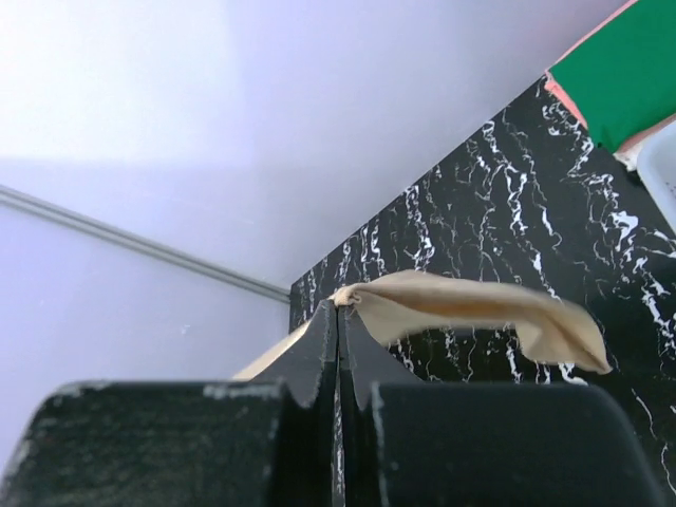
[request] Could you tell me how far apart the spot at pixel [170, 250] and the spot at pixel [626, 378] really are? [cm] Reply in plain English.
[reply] The distance of the spot at pixel [170, 250] from the spot at pixel [626, 378] is about 101.4 cm.
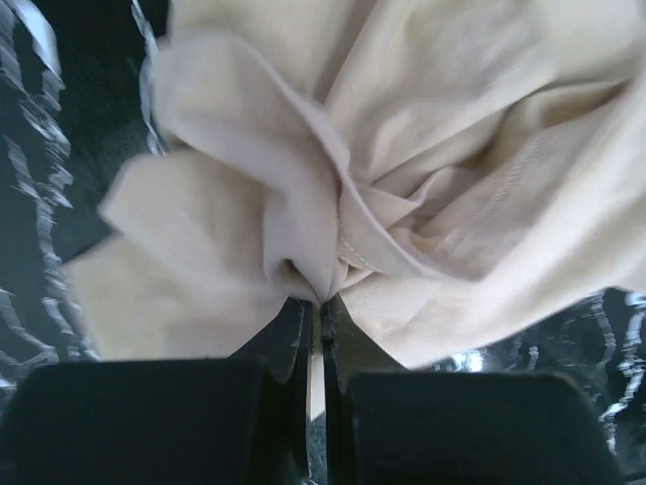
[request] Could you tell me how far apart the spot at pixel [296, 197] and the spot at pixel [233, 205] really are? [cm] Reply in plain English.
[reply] The distance of the spot at pixel [296, 197] from the spot at pixel [233, 205] is about 3.8 cm.
